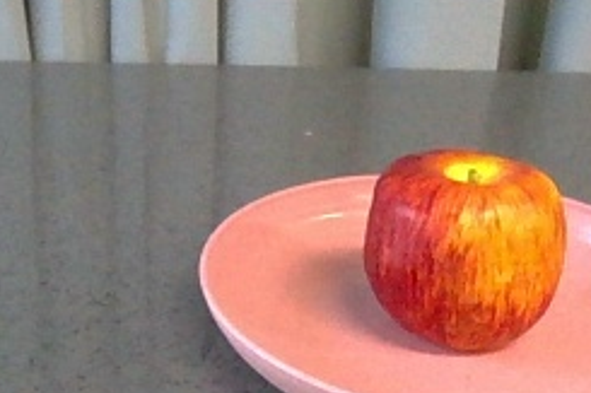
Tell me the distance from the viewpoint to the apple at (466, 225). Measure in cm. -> The camera is 31.7 cm from the apple at (466, 225).
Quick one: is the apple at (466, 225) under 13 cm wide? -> Yes
